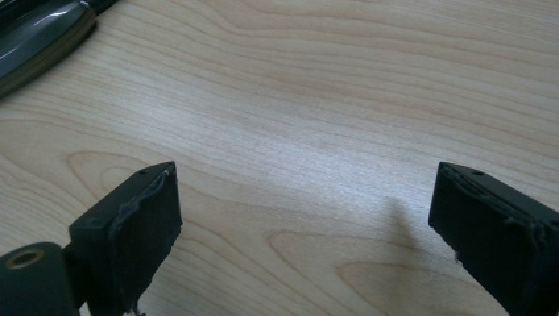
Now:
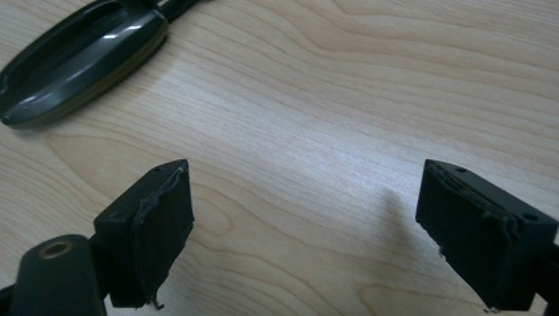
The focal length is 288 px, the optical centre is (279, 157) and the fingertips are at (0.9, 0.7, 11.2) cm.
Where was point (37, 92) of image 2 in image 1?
out of view
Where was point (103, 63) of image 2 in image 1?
[26, 49]
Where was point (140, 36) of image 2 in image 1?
[63, 22]
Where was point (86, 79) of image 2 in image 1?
[9, 64]
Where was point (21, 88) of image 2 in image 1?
out of view
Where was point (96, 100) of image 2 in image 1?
[24, 87]
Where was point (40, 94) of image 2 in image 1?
out of view
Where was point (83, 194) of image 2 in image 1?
[8, 173]
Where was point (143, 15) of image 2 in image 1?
[67, 3]
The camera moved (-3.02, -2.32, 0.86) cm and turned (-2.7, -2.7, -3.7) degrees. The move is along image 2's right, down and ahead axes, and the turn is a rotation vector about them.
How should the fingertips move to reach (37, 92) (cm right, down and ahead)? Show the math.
Match in image 1: out of view, so can't triangulate
Estimated depth ≈ 12.9 cm
Right of the camera ≈ -11.0 cm
Down from the camera ≈ -2.9 cm
Offset = (right, down, depth) - fingertips = (-11.0, -2.9, 12.9) - (0.9, 0.7, 11.2) = (-11.9, -3.6, 1.7) cm
Between the fingers? no
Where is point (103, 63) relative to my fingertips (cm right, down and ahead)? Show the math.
Match in image 1: (26, 49)
Lens distortion: small
With the camera's turn undone = (26, 49) rotated by (2.7, 2.7, 3.7) degrees = (52, 22)
Parallax in x = 52 - 103 = -51 px
Pixels from centre = 52 - 279 = -227 px
Depth = (focal length * move right - pixels from centre * move ahead) / parallax = (288 * (-3.02) - (-227) * 0.86) / (-51) = (-869.76 - (-195.22)) / (-51) = -674.54 / (-51) = 13.2 cm
Right of the camera = (x - centre x) * depth / focal length = (103 - 279) * 13.2 / 288 = -8.1 cm
Down from the camera = (y - centre y) * depth / focal length = (63 - 157) * 13.2 / 288 = -4.3 cm
Offset = (right, down, depth) - fingertips = (-8.1, -4.3, 13.2) - (0.9, 0.7, 11.2) = (-9.0, -5.0, 2.0) cm
Between the fingers? no
